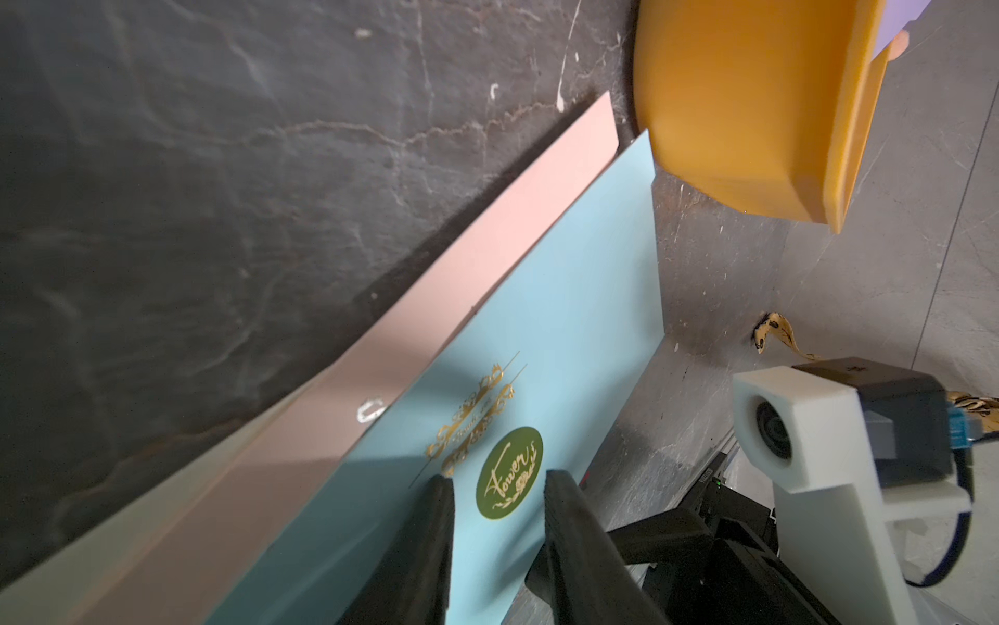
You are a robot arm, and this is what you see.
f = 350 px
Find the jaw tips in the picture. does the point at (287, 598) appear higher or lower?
lower
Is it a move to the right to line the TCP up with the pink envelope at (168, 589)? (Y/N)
N
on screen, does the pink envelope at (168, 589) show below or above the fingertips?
below
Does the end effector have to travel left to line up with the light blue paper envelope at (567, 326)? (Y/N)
N
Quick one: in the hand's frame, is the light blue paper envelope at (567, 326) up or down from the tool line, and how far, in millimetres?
up by 22mm
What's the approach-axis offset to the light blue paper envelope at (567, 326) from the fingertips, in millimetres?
approx. 47mm
